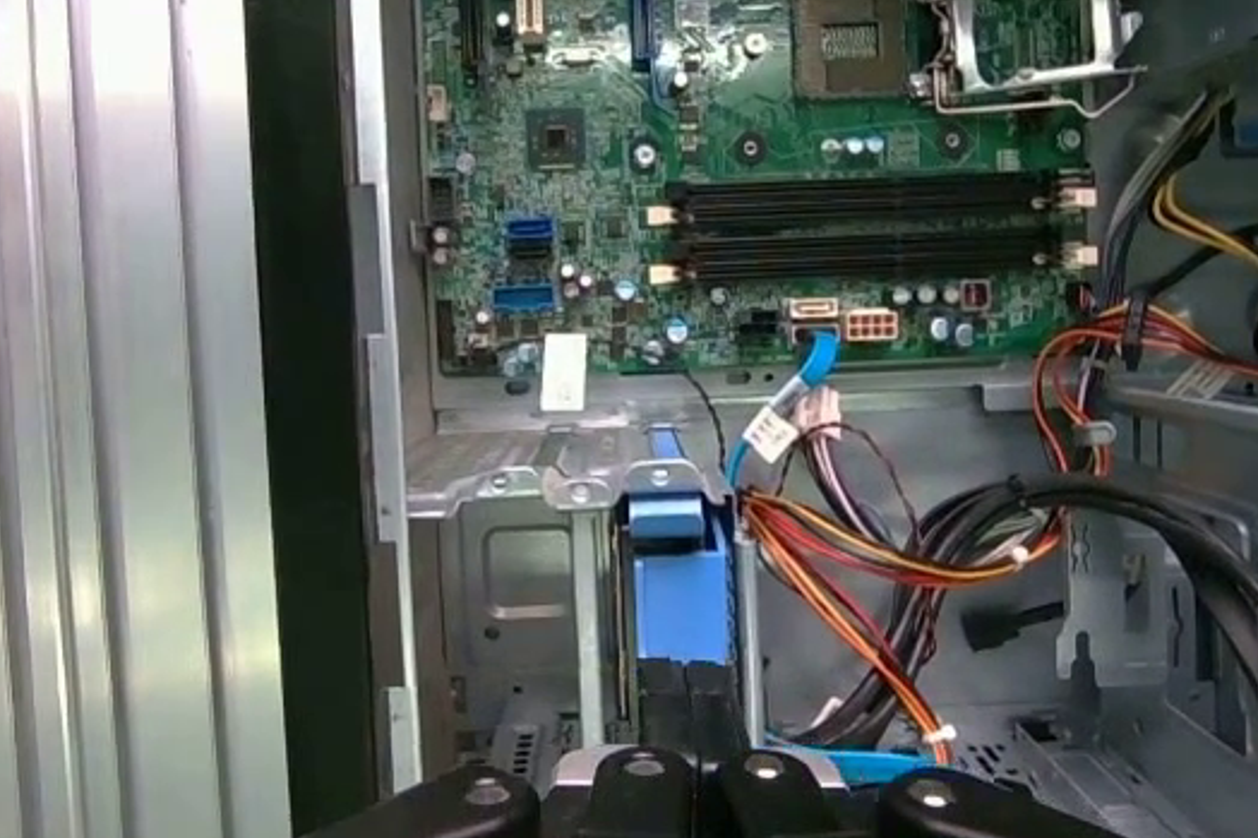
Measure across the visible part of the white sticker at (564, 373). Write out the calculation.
Physical span ≈ 2.4 cm
Endpoints: (564, 334), (564, 409)
Span in pixels = 409 - 334 = 75 px
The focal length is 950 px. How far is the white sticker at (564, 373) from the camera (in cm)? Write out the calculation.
Depth = focal length × physical span / span in pixels = 950 × 2.4 / 75 = 30.4 cm
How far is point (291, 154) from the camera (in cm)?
19.5
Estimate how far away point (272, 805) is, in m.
0.38
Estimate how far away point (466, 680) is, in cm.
36.9
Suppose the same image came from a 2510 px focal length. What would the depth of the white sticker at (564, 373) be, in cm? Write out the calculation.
Depth = focal length × physical span / span in pixels = 2510 × 2.4 / 75 = 80.3 cm
